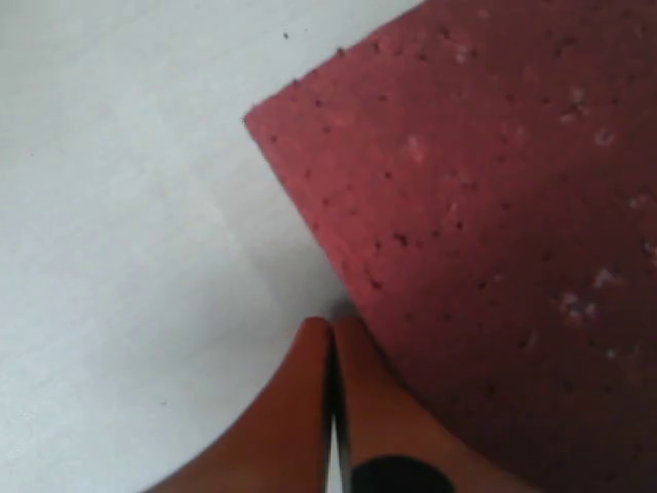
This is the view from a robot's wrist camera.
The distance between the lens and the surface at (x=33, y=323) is 127 millimeters.
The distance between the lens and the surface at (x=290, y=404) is 80 millimeters.
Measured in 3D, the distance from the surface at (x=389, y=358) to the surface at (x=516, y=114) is 49 millimeters.
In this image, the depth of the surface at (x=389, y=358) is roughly 94 millimeters.
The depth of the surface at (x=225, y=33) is 129 millimeters.
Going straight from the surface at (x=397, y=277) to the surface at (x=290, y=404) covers 29 millimeters.
